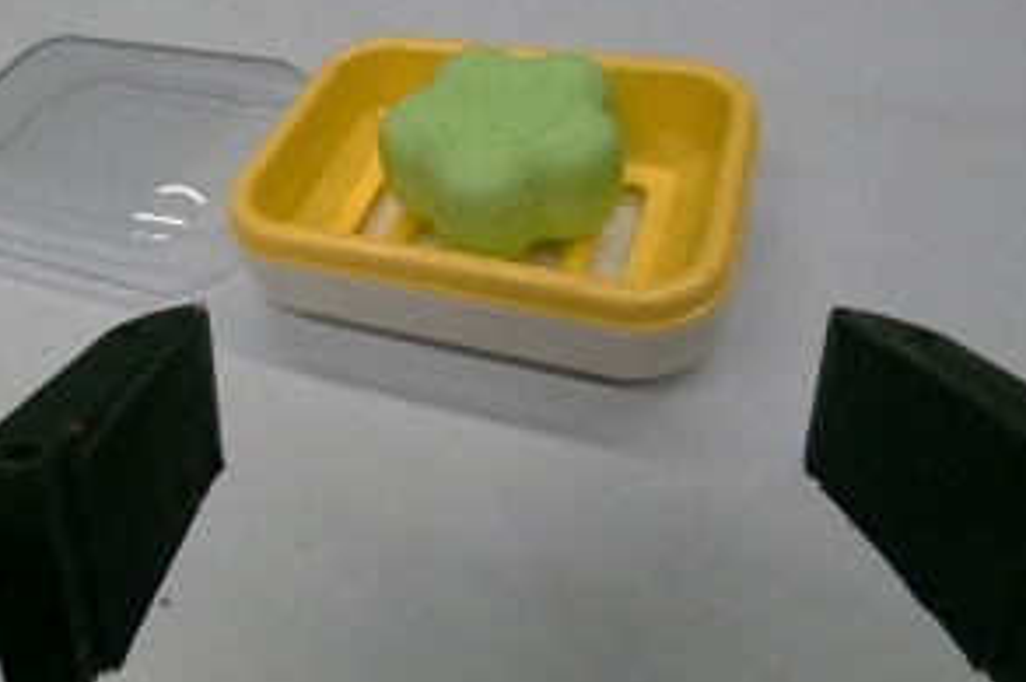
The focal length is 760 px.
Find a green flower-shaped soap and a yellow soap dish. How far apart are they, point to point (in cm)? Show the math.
Green flower-shaped soap: pixel (502, 145), depth ≈ 18.6 cm
Yellow soap dish: pixel (600, 306), depth ≈ 16.6 cm
Offset across the image ≈ 4.4 cm
Depth offset = 18.6 − 16.6 = 2.0 cm
Total distance = √(offset across the image² + depth offset²) = √(4.4² + 2.0²) = 4.8 cm
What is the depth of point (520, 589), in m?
0.165
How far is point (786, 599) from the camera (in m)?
0.156
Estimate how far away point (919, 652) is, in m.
0.148
